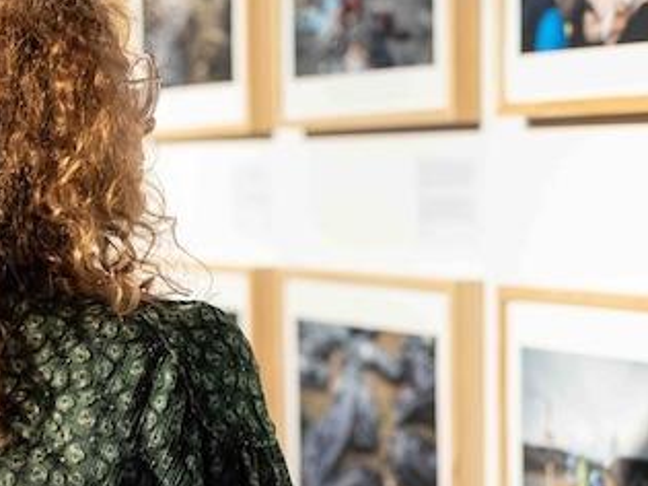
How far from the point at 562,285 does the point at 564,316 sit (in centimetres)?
10

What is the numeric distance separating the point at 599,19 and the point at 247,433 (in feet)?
3.32

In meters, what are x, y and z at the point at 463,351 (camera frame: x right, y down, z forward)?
(0.27, 0.21, 3.05)

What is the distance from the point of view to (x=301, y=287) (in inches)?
142

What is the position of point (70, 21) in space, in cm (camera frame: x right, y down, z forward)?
(-34, -30, 213)

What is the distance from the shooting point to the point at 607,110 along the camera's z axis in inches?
103

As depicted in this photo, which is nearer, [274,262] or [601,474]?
[601,474]

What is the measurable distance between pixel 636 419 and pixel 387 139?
1.01 m

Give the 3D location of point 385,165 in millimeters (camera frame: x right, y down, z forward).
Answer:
(131, -164, 3361)

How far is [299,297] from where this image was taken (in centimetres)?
361

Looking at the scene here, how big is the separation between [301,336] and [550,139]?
983 mm

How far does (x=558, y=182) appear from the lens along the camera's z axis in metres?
2.82

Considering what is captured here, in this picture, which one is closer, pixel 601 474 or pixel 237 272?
pixel 601 474

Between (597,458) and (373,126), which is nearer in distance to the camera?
(597,458)

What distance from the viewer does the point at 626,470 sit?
2.59m

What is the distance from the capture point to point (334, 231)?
356cm

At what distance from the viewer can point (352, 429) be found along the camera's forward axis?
3434 millimetres

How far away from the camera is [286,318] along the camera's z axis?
3666 millimetres

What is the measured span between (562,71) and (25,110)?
1.04 m

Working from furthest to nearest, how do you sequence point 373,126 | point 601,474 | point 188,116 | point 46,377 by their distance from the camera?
point 188,116 → point 373,126 → point 601,474 → point 46,377

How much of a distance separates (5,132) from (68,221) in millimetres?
144

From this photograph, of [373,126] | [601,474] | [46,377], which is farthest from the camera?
[373,126]

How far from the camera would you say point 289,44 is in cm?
363
